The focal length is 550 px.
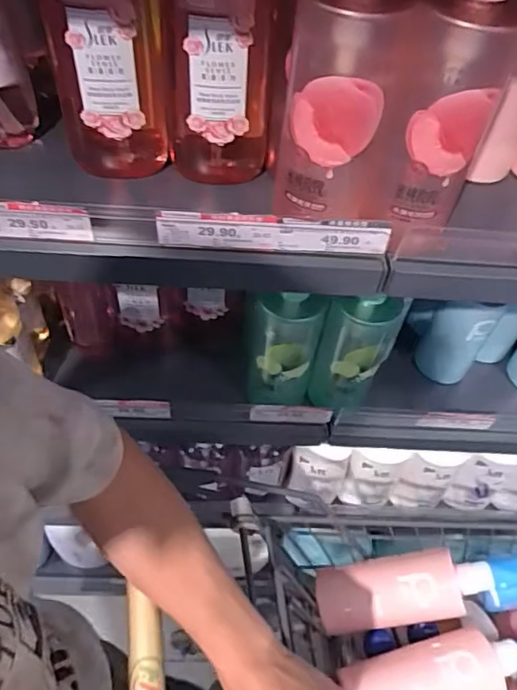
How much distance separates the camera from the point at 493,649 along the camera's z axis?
0.682m

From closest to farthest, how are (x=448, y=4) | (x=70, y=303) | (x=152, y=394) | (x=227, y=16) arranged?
(x=448, y=4)
(x=227, y=16)
(x=152, y=394)
(x=70, y=303)

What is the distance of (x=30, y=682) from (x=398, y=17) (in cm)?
49.5

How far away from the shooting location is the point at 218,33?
0.417 metres

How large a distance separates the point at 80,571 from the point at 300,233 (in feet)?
3.459

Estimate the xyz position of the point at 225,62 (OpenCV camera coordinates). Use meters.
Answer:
(-0.027, -0.233, 0.438)

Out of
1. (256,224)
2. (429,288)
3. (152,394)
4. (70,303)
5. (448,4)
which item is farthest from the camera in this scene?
(70,303)

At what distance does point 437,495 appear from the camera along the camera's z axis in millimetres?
1007

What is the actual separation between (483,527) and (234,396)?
64.8 centimetres

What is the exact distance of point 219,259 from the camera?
489 millimetres

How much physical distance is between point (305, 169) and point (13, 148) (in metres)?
0.321

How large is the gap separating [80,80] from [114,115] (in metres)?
0.039

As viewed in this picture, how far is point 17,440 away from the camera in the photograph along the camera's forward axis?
0.353m

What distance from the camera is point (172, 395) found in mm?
729

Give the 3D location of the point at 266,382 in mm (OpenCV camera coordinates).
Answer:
(11, 45, 700)

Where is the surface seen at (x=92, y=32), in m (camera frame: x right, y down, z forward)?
(-0.130, -0.245, 0.417)

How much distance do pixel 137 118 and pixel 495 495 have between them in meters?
0.883

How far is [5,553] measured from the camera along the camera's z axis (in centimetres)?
38.8

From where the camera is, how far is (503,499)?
101.9 centimetres

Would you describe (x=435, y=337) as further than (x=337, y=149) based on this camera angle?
Yes

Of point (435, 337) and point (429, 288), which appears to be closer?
point (429, 288)

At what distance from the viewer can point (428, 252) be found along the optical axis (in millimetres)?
495

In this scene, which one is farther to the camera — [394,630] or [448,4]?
[394,630]
